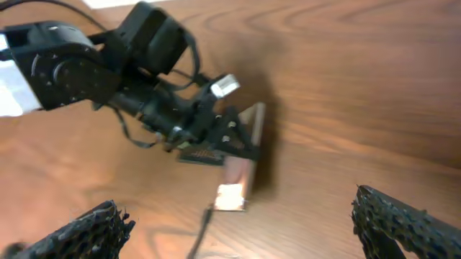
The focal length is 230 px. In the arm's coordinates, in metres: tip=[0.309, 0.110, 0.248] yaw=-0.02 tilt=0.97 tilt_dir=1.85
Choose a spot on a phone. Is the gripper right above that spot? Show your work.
Phone: at (236, 174)
Spot straight below the gripper: (306, 238)
Gap right in the image ≈ -0.076 m
Gap up in the image ≈ 0.080 m
Image right, in the arm's axes = (cos(yaw), sin(yaw)) = (cos(-0.02), sin(-0.02)) = (1.000, -0.020)
Image up, in the arm's axes = (-sin(yaw), cos(yaw)) = (0.020, 1.000)
Move = gap right × image right + gap up × image up = -0.076 × (1.000, -0.020) + 0.080 × (0.020, 1.000) = (-0.074, 0.082) m
New position = tip + move = (0.309, 0.110) + (-0.074, 0.082) = (0.235, 0.192) m
Length of the move = √((-0.074)² + 0.082²) = 0.110 m
Lined up (within 0.02 m)? 0.110 ≥ 0.02, so no
